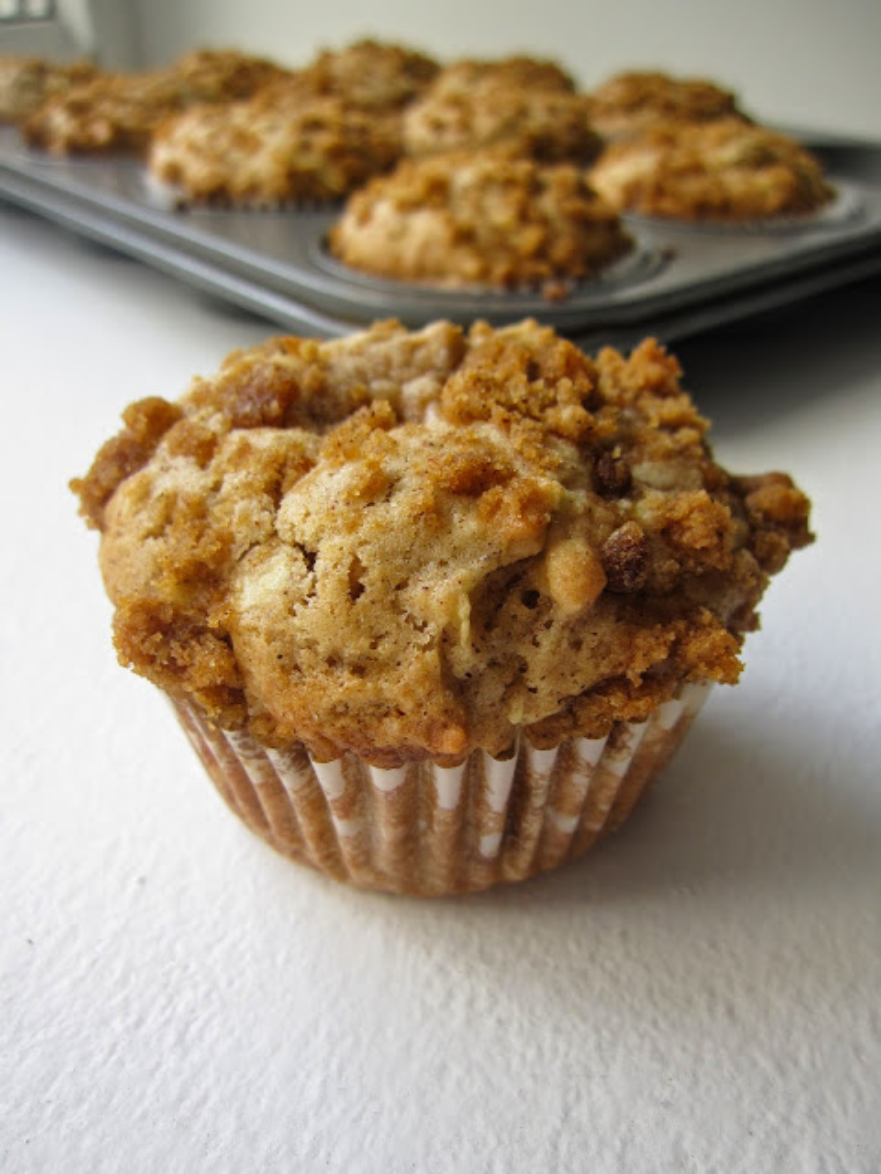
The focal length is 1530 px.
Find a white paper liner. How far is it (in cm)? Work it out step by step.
Pixel: (443, 804)
Edges: (237, 811), (641, 793)
Span in pixels = sqrt((641 - 237)^2 + (811 - 793)^2) = 404 px
Actual span: about 4.9 cm
Distance = focal length * actual span / span in pixels = 1530 * 4.9 / 404 = 18.6 cm
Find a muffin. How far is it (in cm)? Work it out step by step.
Pixel: (435, 591)
Edges: (105, 580), (760, 591)
Span in pixels = sqrt((760 - 105)^2 + (591 - 580)^2) = 655 px
Actual span: about 7.6 cm
Distance = focal length * actual span / span in pixels = 1530 * 7.6 / 655 = 17.8 cm
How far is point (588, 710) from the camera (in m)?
0.17
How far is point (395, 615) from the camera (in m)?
0.17
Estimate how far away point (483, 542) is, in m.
0.17
